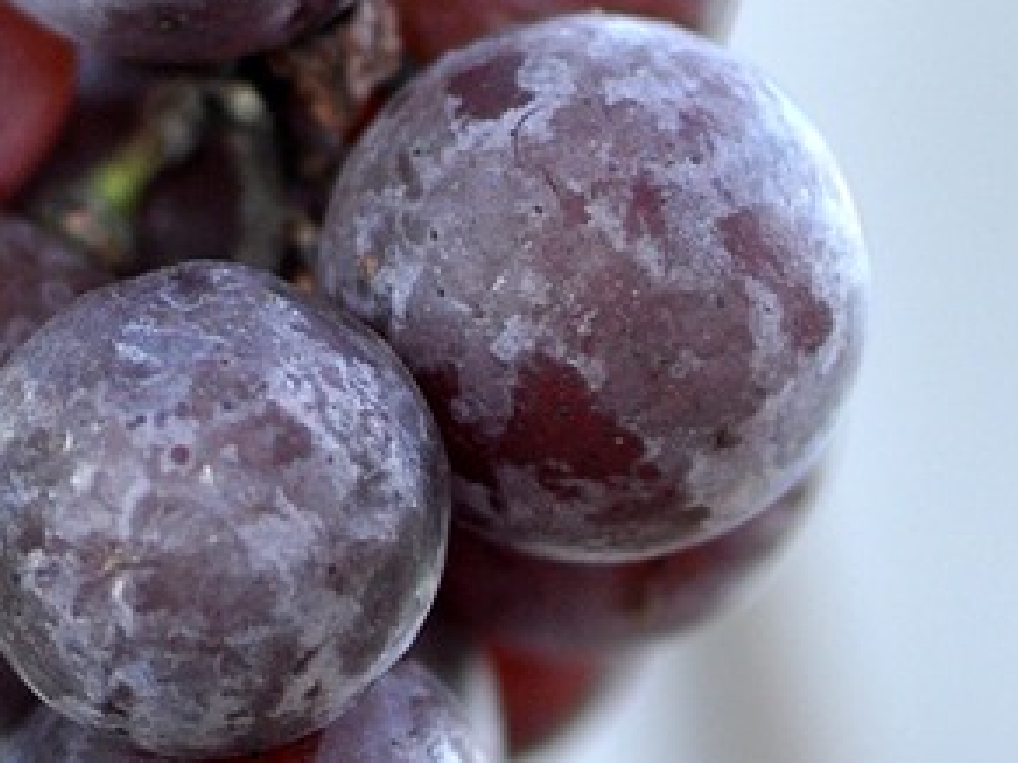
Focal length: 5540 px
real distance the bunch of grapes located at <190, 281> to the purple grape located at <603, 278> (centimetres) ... 1.2
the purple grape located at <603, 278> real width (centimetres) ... 1.6
